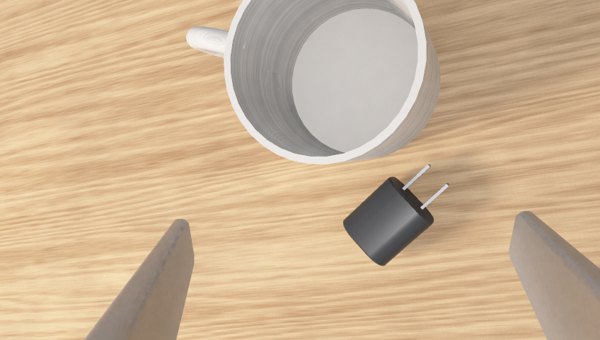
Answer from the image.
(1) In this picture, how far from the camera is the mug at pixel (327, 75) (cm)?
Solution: It's about 27.1 cm away.
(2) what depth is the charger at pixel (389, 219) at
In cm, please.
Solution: Somewhere near 24.0 cm.
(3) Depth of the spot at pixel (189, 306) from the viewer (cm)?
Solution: It's 31.1 cm away.
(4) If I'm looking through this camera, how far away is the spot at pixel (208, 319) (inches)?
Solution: About 12.1 in.
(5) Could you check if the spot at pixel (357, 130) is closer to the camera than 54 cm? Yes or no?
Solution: Yes.
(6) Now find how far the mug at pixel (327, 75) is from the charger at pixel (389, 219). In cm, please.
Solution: About 8.6 cm.
